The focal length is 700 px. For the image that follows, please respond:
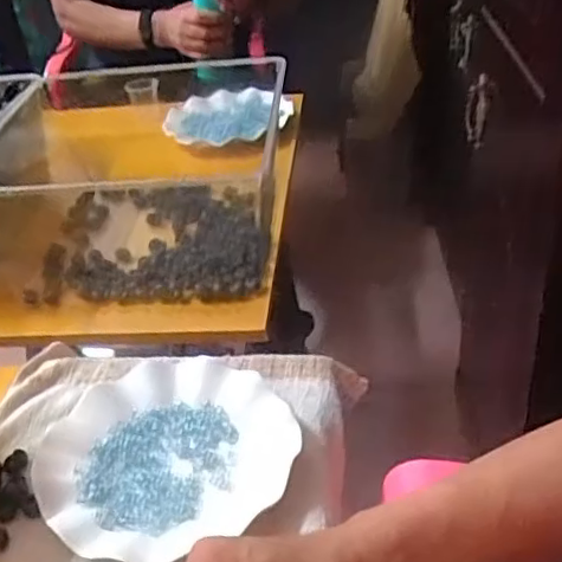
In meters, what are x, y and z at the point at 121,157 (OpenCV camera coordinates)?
(-0.229, -0.176, 1.012)

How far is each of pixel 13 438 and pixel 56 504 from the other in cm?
10.4

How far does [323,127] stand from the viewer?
6.151ft

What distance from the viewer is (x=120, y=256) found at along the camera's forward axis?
762mm

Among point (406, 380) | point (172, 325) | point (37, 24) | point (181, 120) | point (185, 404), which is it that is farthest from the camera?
point (37, 24)

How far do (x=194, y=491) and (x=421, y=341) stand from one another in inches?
43.71

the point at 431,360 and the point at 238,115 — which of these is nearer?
the point at 238,115

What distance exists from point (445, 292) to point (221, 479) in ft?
3.660

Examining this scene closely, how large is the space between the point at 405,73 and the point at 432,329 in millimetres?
630

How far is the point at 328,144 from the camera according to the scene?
1.909 metres

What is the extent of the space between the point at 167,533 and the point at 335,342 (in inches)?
42.67

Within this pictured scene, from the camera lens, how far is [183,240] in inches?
30.05

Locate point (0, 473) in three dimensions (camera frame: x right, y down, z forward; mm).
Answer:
(-209, 144, 516)

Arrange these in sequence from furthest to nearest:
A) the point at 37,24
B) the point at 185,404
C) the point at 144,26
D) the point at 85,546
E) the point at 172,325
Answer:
the point at 37,24 → the point at 144,26 → the point at 172,325 → the point at 185,404 → the point at 85,546

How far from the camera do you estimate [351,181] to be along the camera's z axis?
1.843 metres

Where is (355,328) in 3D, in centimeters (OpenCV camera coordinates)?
(16.2, 10.3, 153.9)

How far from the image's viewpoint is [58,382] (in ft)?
1.963

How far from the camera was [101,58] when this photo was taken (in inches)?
58.90

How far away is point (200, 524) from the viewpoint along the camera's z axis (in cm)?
46.6

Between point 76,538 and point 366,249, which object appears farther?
point 366,249

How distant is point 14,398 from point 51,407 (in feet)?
0.120

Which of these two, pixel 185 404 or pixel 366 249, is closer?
pixel 185 404

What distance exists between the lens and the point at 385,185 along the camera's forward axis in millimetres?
1844
